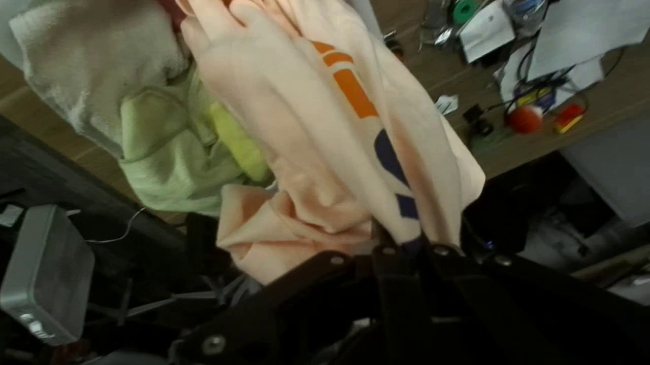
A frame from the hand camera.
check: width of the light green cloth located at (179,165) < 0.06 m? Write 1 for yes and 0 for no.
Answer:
0
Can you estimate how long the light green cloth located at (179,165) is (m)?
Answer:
0.150 m.
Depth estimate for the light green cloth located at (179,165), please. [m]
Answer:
0.394 m.
